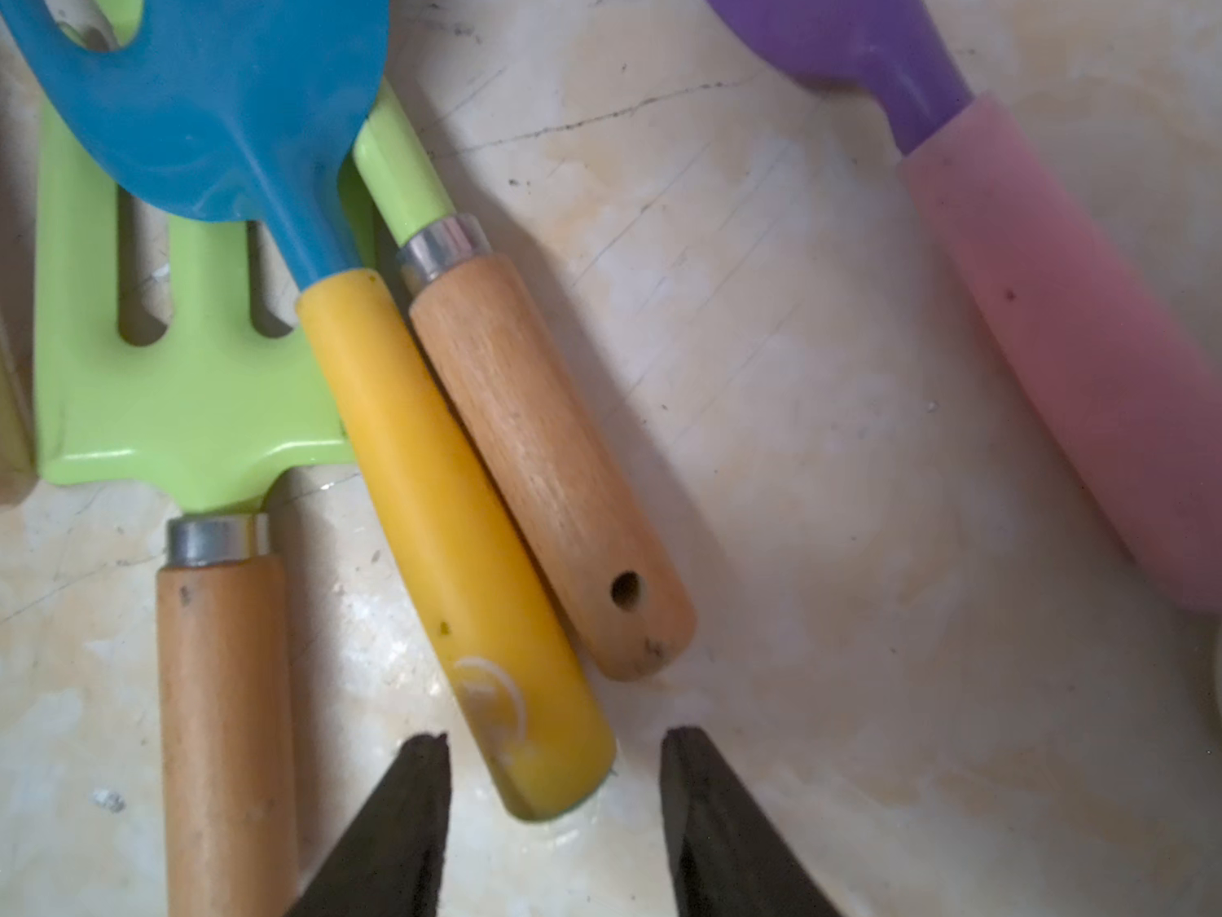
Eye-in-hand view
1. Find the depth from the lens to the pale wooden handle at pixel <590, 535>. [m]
0.101 m
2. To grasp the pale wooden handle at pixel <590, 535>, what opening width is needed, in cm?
2.1 cm
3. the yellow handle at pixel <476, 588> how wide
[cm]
2.2 cm
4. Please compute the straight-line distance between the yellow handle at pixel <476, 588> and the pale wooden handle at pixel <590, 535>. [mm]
23 mm
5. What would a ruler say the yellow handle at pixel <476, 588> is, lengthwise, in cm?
10.1 cm
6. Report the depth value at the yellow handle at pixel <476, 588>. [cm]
10.1 cm
